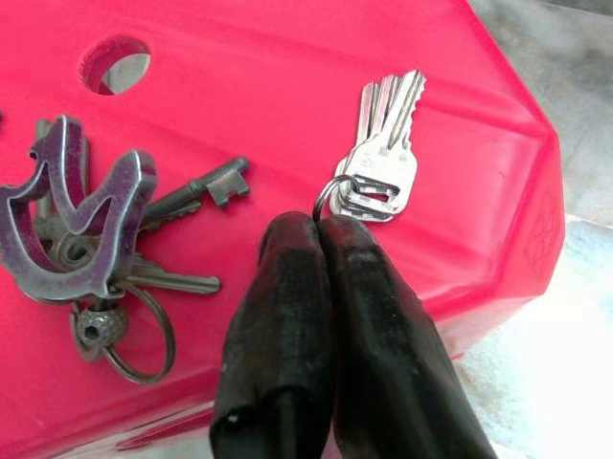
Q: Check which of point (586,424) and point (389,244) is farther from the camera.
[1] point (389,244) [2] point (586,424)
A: 2
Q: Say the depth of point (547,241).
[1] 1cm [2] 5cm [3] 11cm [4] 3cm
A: 3
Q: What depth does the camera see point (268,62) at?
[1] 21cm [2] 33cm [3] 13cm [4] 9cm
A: 3
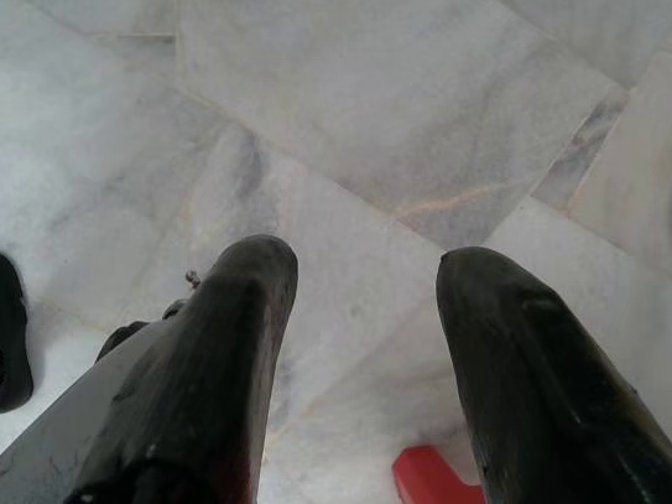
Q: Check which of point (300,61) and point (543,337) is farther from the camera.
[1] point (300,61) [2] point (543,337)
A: 1
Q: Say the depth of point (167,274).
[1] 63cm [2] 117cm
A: 1
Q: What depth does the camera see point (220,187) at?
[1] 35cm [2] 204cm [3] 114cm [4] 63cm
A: 4
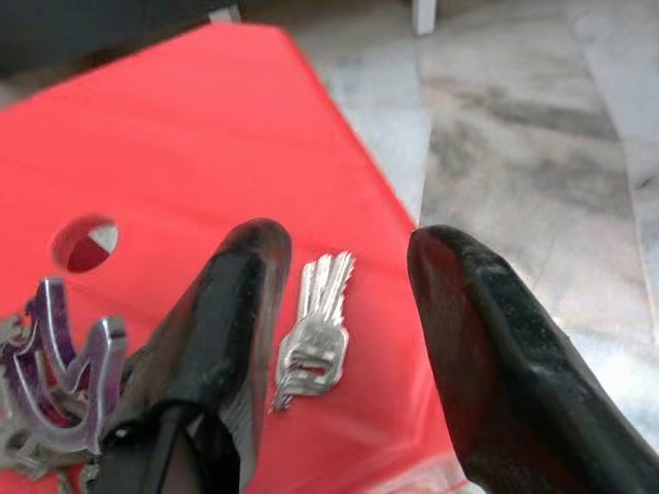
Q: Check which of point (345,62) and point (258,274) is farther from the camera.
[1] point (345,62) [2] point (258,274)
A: 1
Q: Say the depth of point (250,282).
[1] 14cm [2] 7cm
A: 2
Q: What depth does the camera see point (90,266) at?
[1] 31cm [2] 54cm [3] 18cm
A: 3
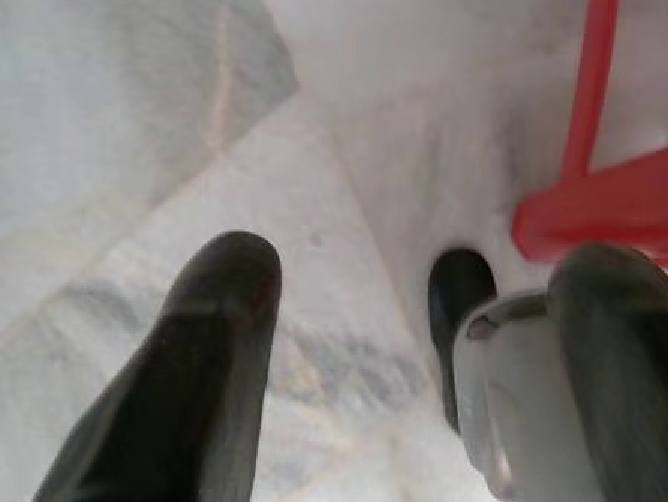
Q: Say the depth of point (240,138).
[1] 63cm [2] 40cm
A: 1
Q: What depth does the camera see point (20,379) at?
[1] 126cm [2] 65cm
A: 2
